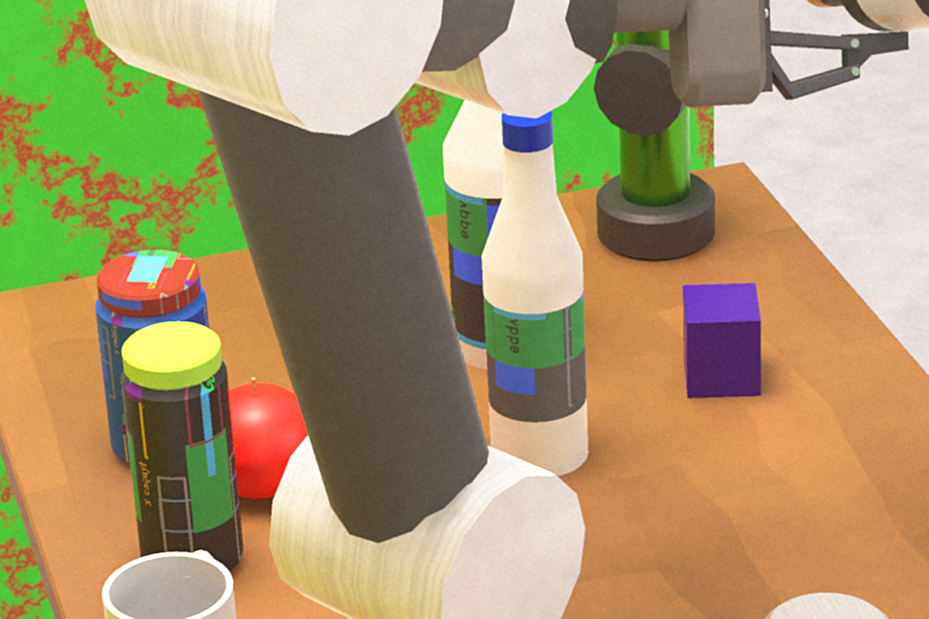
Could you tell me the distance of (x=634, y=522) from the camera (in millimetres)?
1902

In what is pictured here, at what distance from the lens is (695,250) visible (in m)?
2.19

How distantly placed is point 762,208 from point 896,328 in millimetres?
1629

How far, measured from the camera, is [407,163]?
1407 millimetres

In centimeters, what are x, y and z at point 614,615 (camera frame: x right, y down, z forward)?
(8.6, 17.4, 181.8)

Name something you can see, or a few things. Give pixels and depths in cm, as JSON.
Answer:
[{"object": "block", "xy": [722, 340], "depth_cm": 200.4}, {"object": "jar", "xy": [181, 443], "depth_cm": 181.0}]

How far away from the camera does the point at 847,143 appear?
168.84 inches

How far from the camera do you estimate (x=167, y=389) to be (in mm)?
1796

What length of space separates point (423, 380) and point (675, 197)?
759 mm

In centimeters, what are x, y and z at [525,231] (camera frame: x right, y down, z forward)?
(3.6, -4.6, 187.8)

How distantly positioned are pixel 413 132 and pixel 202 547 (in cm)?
56.5

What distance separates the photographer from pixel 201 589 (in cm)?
173.5

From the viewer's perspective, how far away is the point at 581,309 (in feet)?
6.28

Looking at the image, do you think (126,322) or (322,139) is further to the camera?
(126,322)

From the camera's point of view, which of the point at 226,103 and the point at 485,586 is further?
the point at 485,586

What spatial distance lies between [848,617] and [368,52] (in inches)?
17.29

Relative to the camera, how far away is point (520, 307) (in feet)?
6.21

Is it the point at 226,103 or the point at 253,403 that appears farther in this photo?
the point at 253,403
